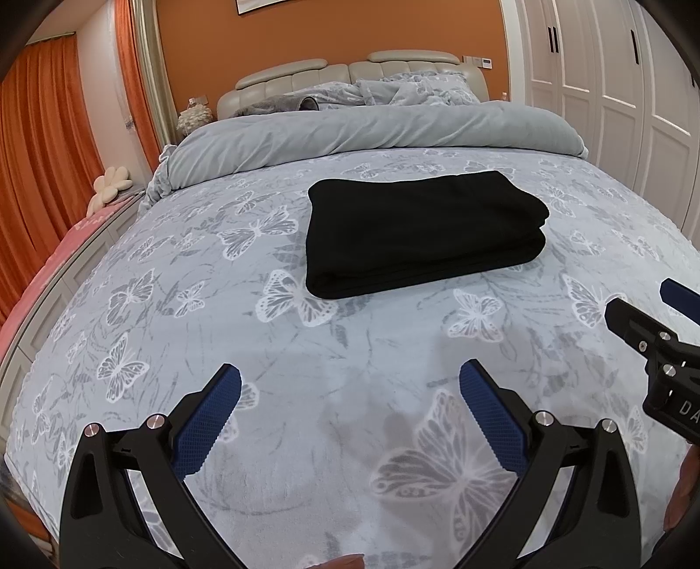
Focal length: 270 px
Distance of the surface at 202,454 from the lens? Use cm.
Roughly 6.5 cm from the viewpoint.
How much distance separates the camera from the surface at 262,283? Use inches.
Around 13.2 in.
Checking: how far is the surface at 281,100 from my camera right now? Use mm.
I'd say 1037 mm.
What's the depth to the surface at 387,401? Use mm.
199 mm, roughly.
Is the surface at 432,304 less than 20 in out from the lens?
yes
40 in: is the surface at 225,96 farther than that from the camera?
yes
